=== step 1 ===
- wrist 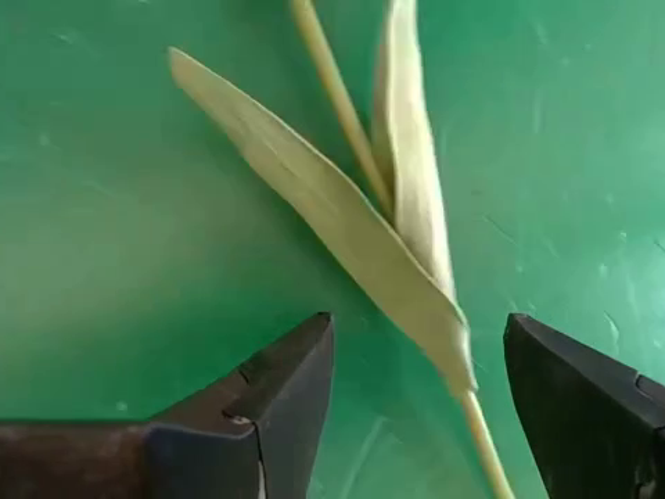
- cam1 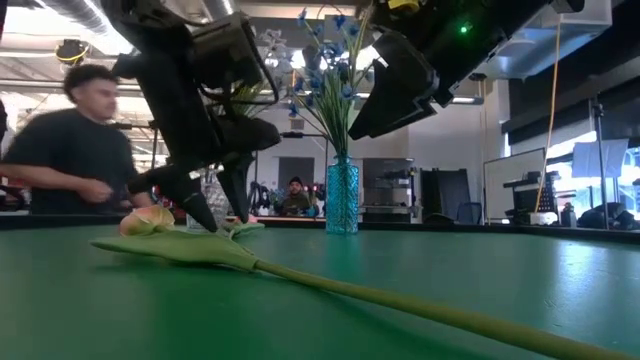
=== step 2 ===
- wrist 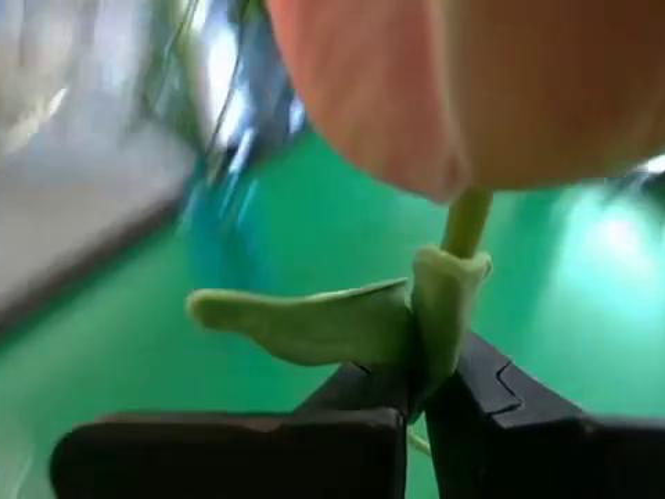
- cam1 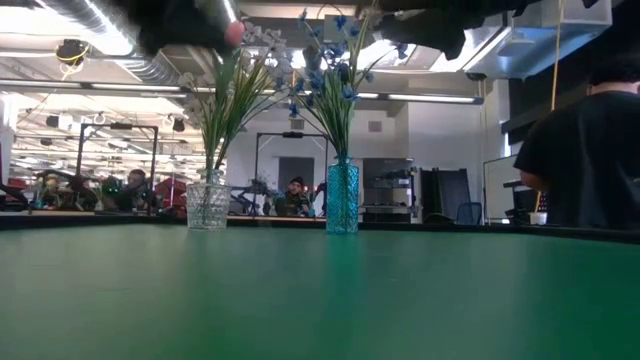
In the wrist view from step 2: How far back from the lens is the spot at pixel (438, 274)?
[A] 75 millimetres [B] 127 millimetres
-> [A]
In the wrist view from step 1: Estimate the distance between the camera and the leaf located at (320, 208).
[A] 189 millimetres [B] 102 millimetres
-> [B]
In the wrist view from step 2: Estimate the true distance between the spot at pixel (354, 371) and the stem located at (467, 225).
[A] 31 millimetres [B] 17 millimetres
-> [A]
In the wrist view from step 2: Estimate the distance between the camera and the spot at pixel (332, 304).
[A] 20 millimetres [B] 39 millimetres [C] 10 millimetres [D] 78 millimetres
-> [D]
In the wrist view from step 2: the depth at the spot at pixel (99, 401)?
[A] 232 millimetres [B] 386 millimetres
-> [B]
